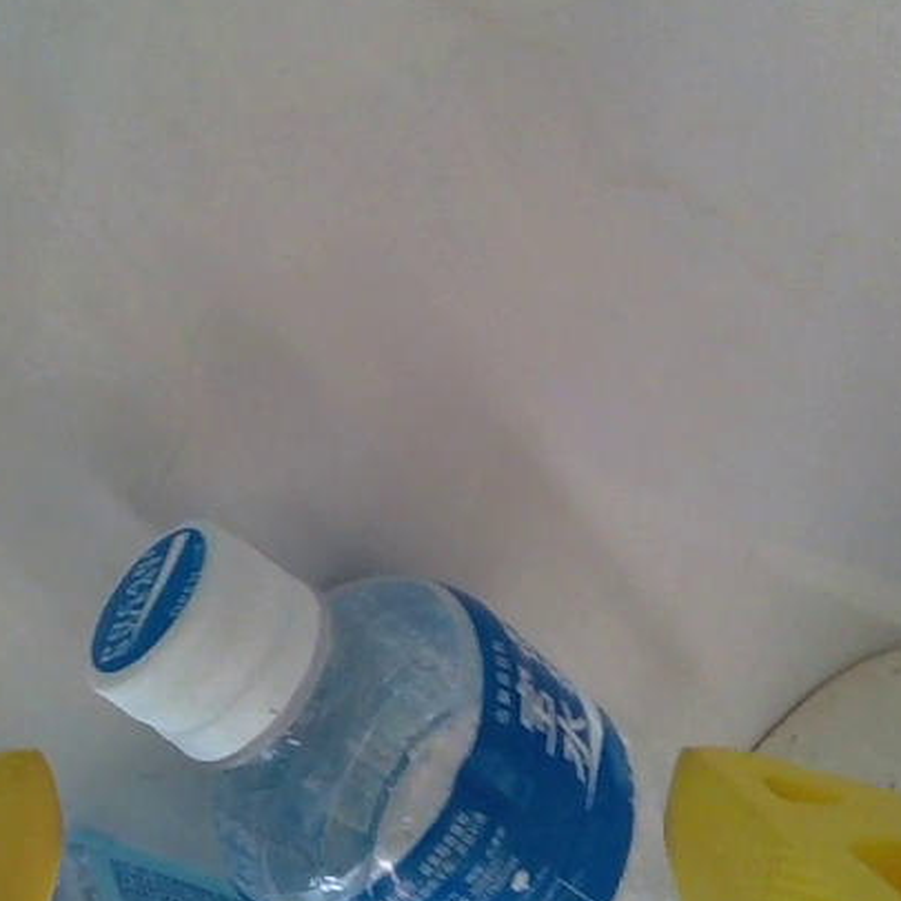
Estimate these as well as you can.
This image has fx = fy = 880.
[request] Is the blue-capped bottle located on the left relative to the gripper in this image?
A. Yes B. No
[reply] B. No
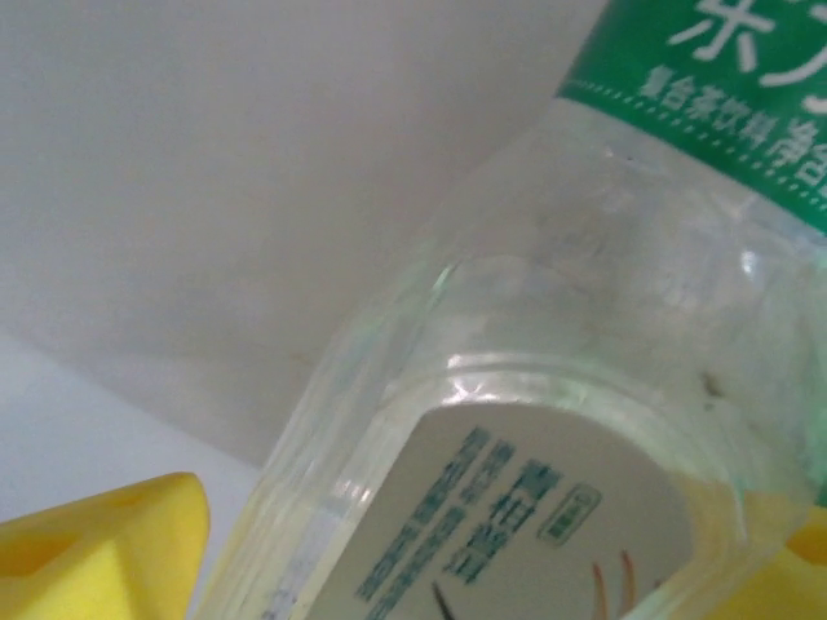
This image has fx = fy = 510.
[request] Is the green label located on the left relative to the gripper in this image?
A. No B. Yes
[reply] A. No
